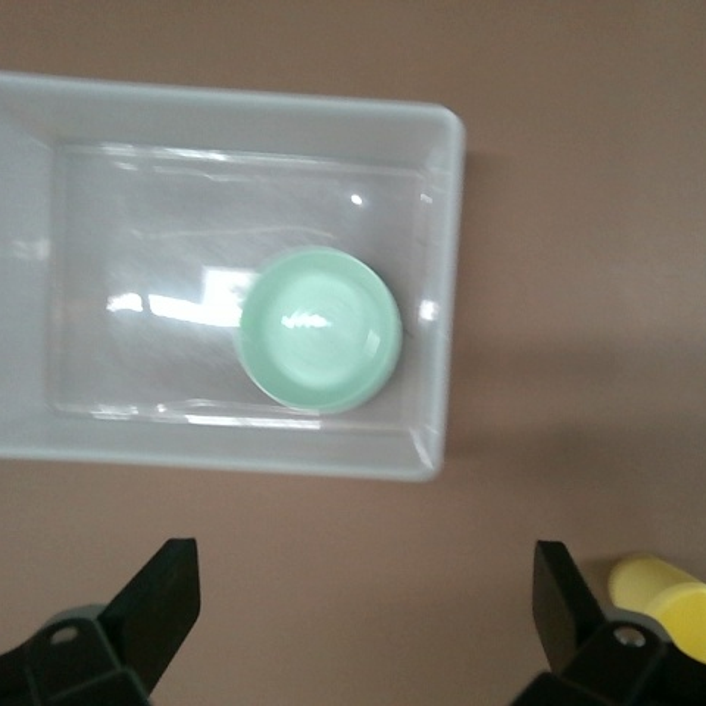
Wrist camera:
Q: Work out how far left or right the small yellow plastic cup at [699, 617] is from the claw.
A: Right by 9.1 in
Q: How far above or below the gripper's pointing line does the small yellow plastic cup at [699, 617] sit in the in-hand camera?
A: Down by 6.0 in
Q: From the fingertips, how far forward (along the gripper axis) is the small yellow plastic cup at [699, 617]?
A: 9.7 in
